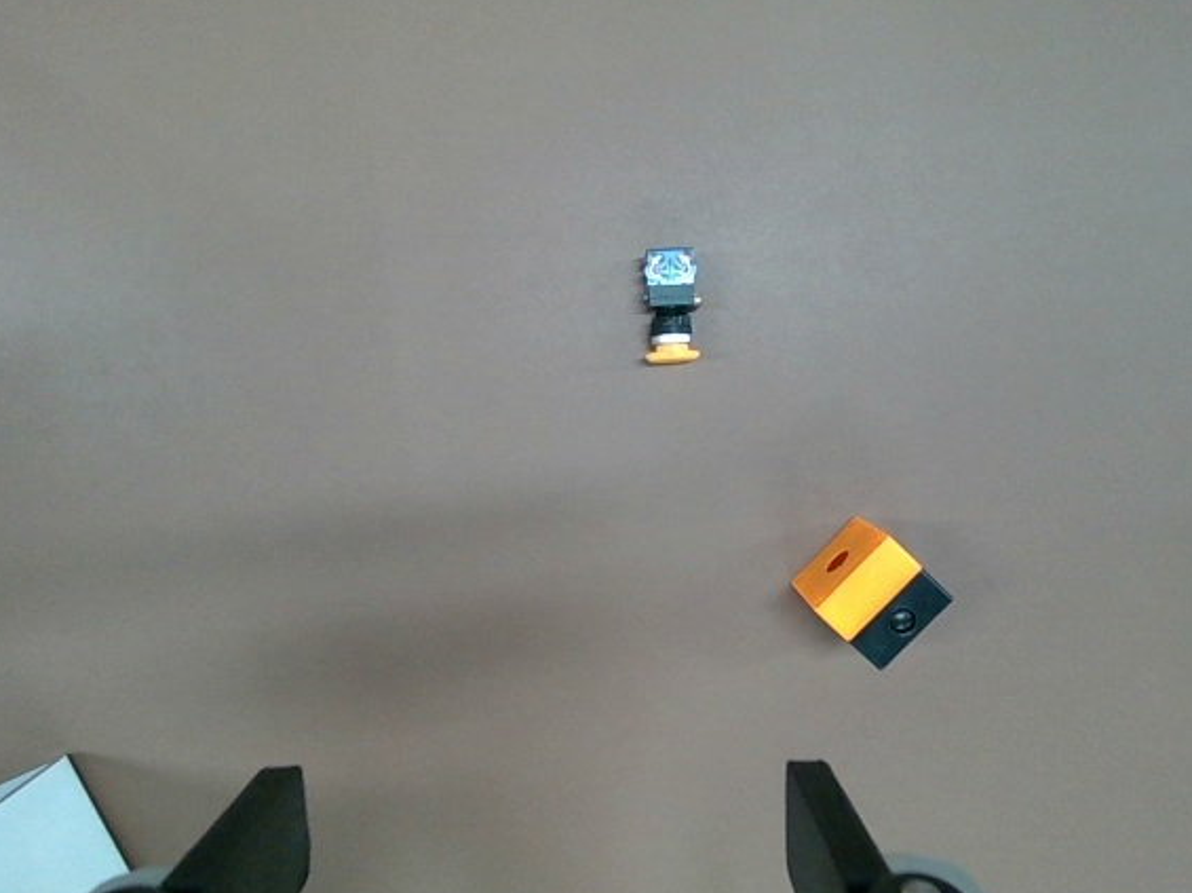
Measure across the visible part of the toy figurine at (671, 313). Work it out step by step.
Actual size ~ 7.8 cm
Edges: (671, 248), (671, 362)
Size in pixels = 362 - 248 = 114 px
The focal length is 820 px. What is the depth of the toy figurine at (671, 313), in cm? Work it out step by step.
Distance from the camera = focal length * actual size / size in pixels = 820 * 7.8 / 114 = 56.1 cm
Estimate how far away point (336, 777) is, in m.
0.65
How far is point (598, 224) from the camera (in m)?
0.59
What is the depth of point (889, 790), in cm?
65.4
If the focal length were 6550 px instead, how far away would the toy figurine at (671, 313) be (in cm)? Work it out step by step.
Distance from the camera = focal length * actual size / size in pixels = 6550 * 7.8 / 114 = 448.2 cm
